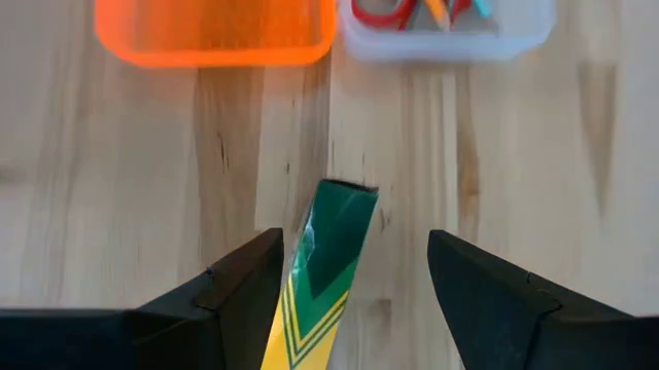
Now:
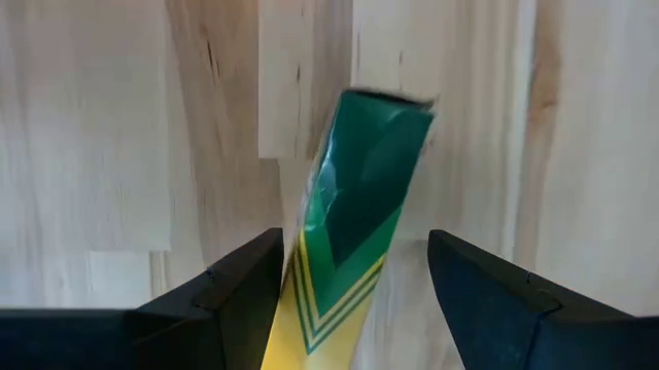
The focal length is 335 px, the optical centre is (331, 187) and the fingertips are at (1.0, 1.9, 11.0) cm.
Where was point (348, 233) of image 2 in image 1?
[324, 274]
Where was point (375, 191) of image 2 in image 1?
[341, 245]
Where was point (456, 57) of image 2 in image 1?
[403, 159]
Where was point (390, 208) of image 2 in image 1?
[351, 257]
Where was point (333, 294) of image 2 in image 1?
[312, 320]
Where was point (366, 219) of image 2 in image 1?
[336, 264]
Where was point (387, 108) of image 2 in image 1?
[349, 191]
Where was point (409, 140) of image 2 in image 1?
[363, 213]
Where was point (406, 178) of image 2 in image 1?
[362, 237]
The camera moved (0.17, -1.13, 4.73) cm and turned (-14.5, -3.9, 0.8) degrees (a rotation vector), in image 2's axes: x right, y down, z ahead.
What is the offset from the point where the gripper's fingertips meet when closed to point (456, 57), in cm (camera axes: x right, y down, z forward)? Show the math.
In image 1: (403, 159)
Lens distortion: small
Without the rotation = (403, 159) rotated by (14.5, 3.9, -0.8) degrees = (431, 67)
Shift in x = 431 - 456 = -25 px
Pixels from centre = 431 - 331 = 100 px
Depth = (focal length * move right - pixels from centre * move ahead) / shift = (335 * 0.17 - 100 * 4.73) / (-25) = (56.95 - 473) / (-25) = -416.05 / (-25) = 16.6 cm
Right of the camera ≈ 6.2 cm
Down from the camera ≈ -6.6 cm
Offset = (right, down, depth) - fingertips = (6.2, -6.6, 16.6) - (1.0, 1.9, 11.0) = (5.2, -8.5, 5.6) cm
Between the fingers? no
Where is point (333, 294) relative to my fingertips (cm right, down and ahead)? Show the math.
In image 1: (312, 320)
Lens distortion: small
Without the rotation = (312, 320) rotated by (14.5, 3.9, -0.8) degrees = (337, 229)
Shift in y = 229 - 294 = -65 px
Pixels from centre = 229 - 187 = 42 px
Depth = (focal length * move down - pixels from centre * move ahead) / shift = (335 * (-1.13) - 42 * 4.73) / (-65) = (-378.55 - 198.66) / (-65) = -577.21 / (-65) = 8.9 cm
Right of the camera = (x - centre x) * depth / focal length = (333 - 331) * 8.9 / 335 = 0.1 cm
Down from the camera = (y - centre y) * depth / focal length = (294 - 187) * 8.9 / 335 = 2.8 cm
Offset = (right, down, depth) - fingertips = (0.1, 2.8, 8.9) - (1.0, 1.9, 11.0) = (-0.9, 0.9, -2.1) cm
Between the fingers? yes
